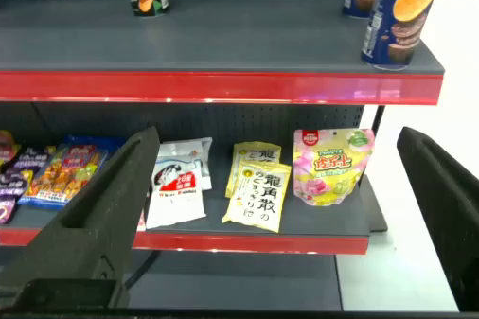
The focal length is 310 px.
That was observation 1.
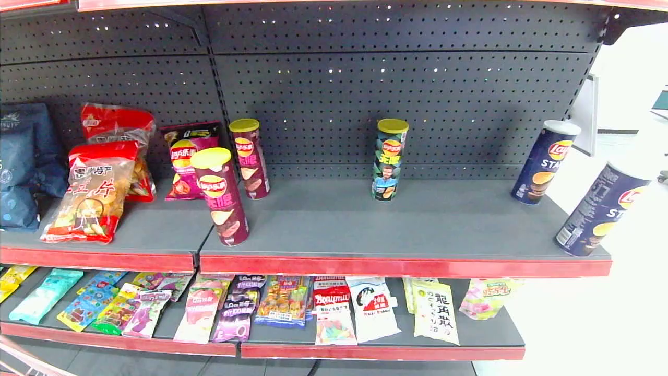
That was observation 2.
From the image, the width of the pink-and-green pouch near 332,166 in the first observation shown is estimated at 0.164 m.
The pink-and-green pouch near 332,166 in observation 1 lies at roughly 0.689 m from the camera.
